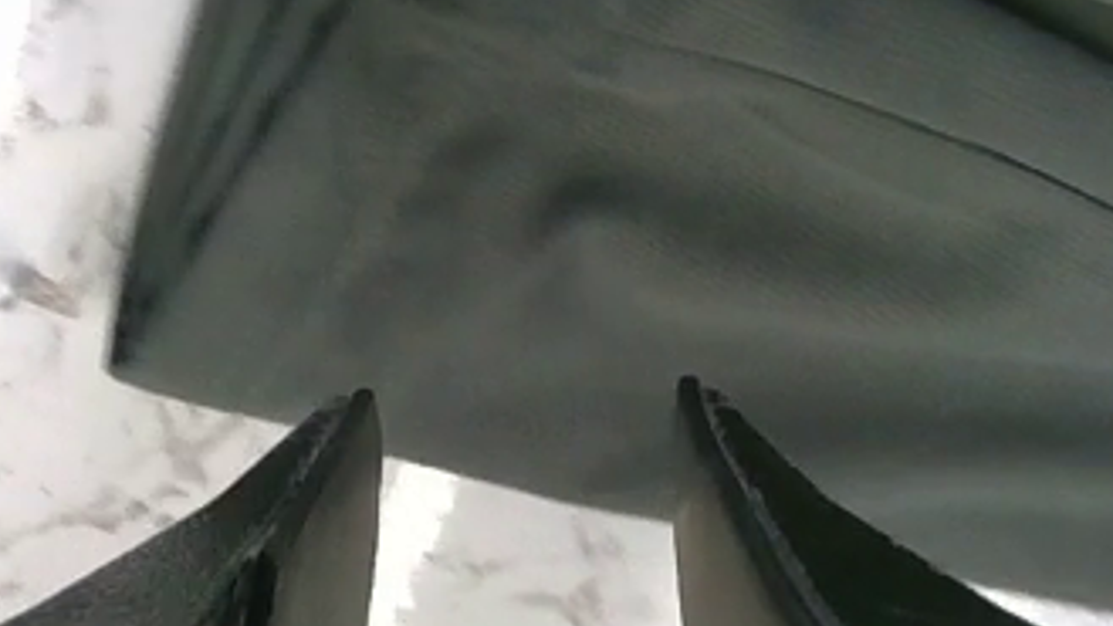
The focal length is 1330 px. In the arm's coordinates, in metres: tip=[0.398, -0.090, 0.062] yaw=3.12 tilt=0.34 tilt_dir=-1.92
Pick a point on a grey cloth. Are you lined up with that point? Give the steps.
Grey cloth: at (1097, 130)
Going straight down, the gripper lands at: (482, 200)
Error right in the image ≈ 0.093 m
Error up in the image ≈ 0.005 m
Image right, in the arm's axes = (cos(yaw), sin(yaw)) = (cos(3.12), sin(3.12)) = (-1.000, 0.022)
Image up, in the arm's axes = (-sin(yaw), cos(yaw)) = (-0.022, -1.000)
Move = error right × image right + error up × image up = 0.093 × (-1.000, 0.022) + 0.005 × (-0.022, -1.000) = (-0.093, -0.003) m
New position = tip + move = (0.398, -0.090) + (-0.093, -0.003) = (0.305, -0.093) m
Distance to move = √((-0.093)² + (-0.003)²) = 0.093 m
Lined up (within 0.02 m)? 0.093 ≥ 0.02, so no
